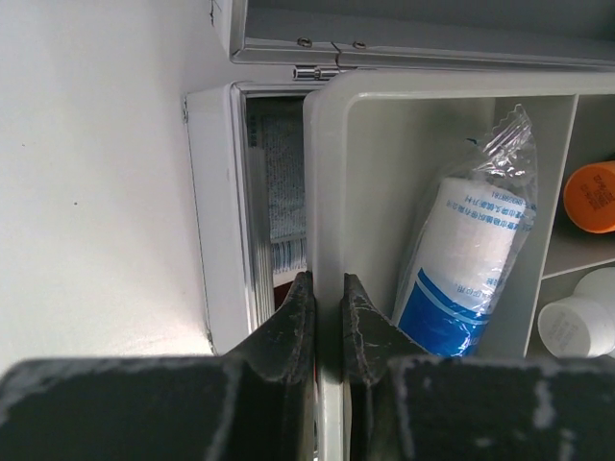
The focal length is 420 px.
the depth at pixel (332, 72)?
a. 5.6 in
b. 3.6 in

a

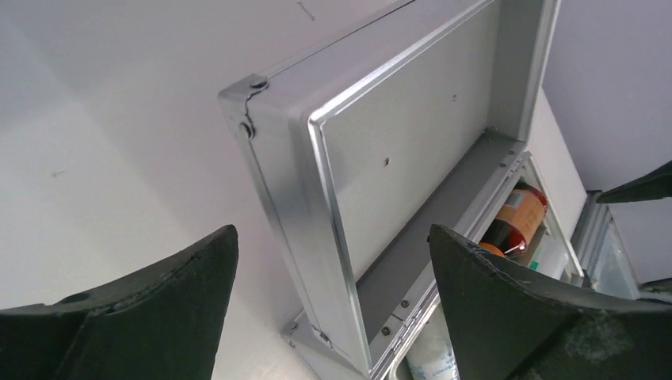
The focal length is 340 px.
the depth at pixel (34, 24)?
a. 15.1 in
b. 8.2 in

b

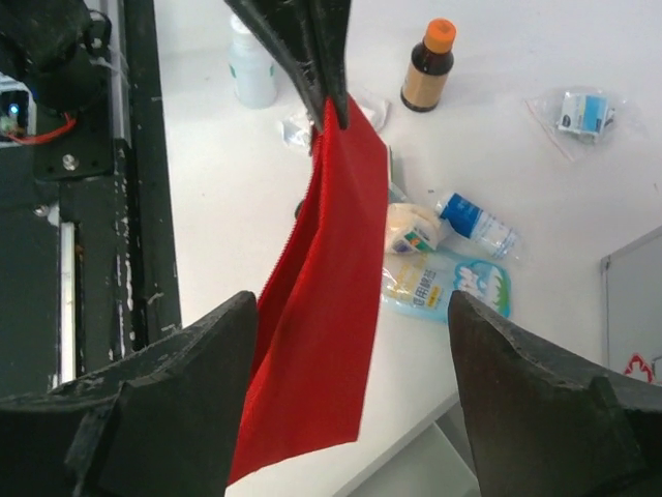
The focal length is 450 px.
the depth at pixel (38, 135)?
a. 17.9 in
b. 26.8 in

a

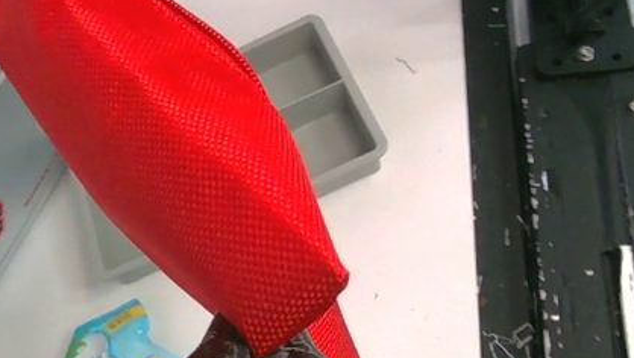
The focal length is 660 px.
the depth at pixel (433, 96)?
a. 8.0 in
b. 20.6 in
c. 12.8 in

b

